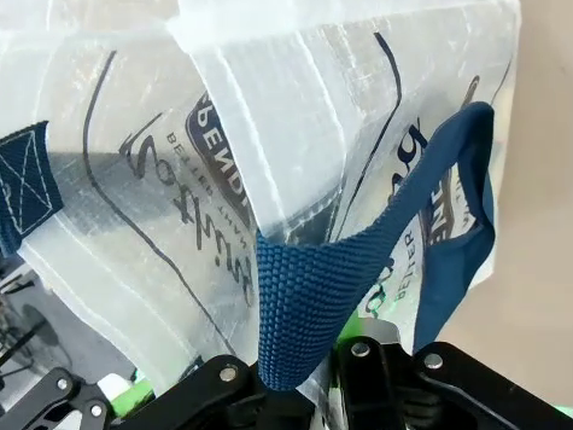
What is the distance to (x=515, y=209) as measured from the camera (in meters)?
0.351

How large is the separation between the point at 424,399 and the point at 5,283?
294.1cm

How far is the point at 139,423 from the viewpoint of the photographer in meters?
0.082

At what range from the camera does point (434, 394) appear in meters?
0.092

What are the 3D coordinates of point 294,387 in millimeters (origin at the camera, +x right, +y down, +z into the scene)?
(2, 38, 91)

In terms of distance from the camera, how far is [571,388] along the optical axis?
1.358 ft

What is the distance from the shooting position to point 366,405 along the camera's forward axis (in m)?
0.084

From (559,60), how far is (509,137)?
0.078 metres

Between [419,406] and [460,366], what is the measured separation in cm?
1.4

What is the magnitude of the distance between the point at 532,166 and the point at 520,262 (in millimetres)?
98

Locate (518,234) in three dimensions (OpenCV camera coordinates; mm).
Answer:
(212, 20, 360)

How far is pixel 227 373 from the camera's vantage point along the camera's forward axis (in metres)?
0.098

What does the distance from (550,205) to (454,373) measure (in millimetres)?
316

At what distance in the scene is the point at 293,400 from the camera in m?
0.089

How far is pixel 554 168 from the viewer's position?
321 millimetres

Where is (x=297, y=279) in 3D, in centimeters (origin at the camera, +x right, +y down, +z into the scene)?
(0.2, 1.2, 7.7)

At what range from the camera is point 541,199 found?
338 millimetres
